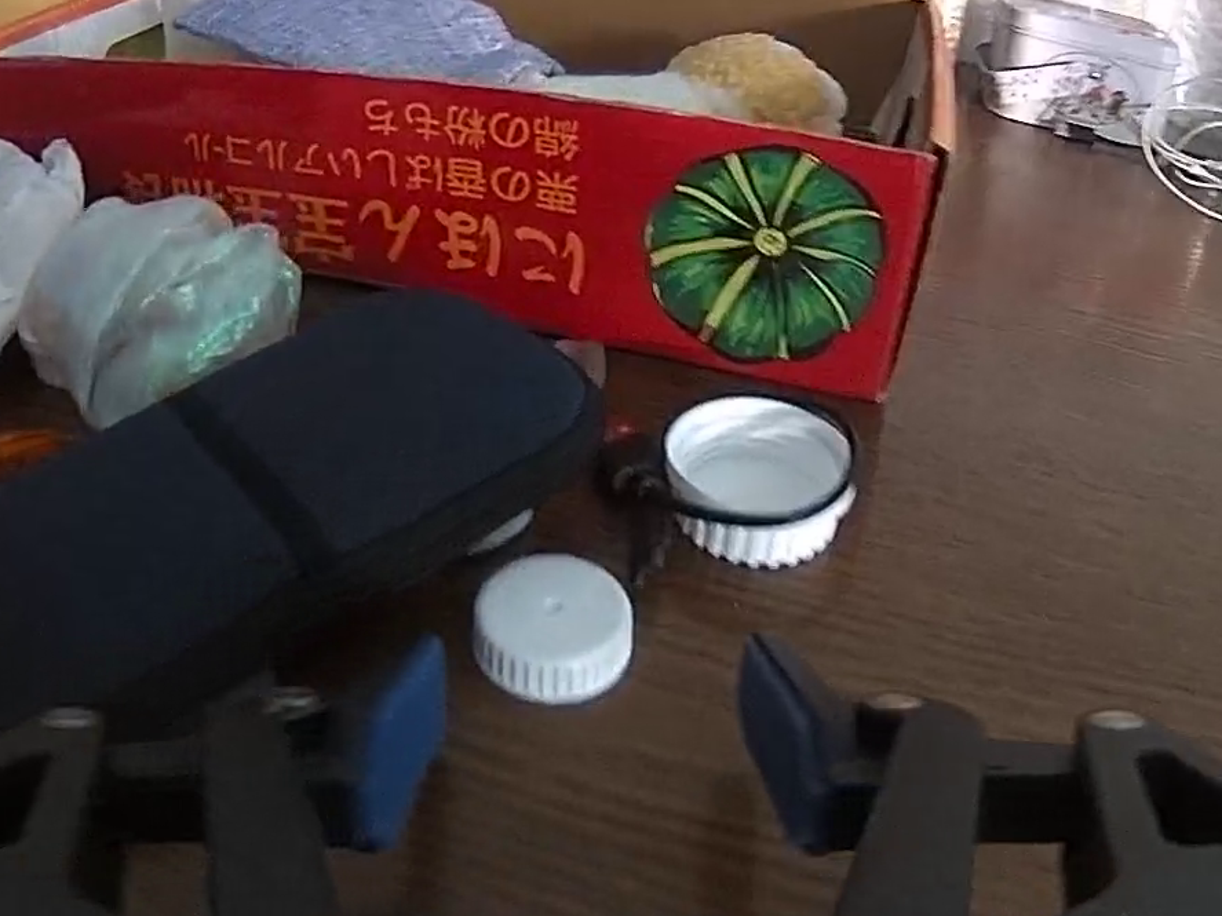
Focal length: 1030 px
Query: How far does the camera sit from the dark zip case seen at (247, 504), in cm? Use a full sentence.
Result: Seen from the camera, the dark zip case seen at (247, 504) lies at a depth of 17.1 cm.
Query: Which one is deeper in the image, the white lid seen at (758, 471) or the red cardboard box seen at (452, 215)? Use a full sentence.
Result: Between the white lid seen at (758, 471) and the red cardboard box seen at (452, 215), the one that lies farther from the camera is the red cardboard box.
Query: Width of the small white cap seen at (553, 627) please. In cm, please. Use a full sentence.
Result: The small white cap seen at (553, 627) is approximately 3.0 cm in width.
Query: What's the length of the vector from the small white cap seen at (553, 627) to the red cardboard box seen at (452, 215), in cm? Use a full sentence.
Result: The straight-line distance between the small white cap seen at (553, 627) and the red cardboard box seen at (452, 215) is 13.0 cm.
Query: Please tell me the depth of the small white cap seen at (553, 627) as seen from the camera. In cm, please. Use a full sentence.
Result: The small white cap seen at (553, 627) has a depth from the camera of 18.2 cm.
